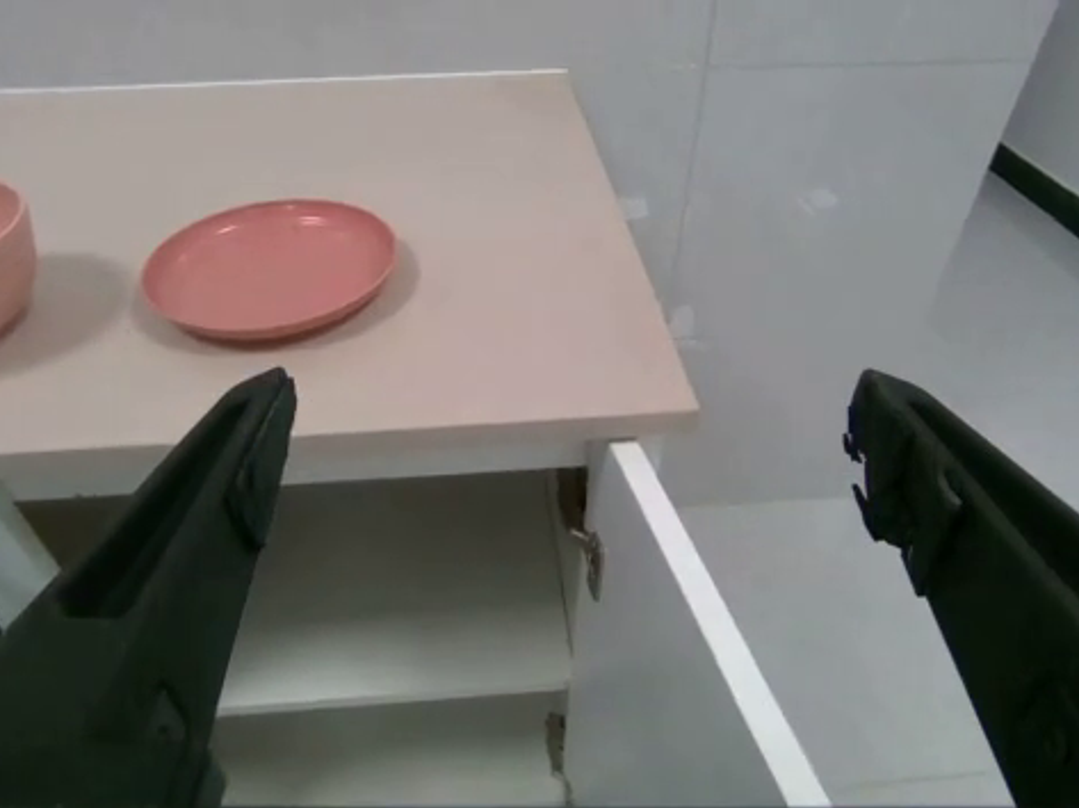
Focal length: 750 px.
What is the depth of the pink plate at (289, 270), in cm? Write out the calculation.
Real size ≈ 16.5 cm
Edge pixels: (144, 270), (391, 270)
Apparent size = 391 − 144 = 247 px
Depth = focal length × real size ÷ apparent size = 750 × 16.5 ÷ 247 = 50.1 cm
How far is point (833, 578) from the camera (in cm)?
115.5
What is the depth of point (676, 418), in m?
0.399
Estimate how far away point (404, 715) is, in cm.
90.6
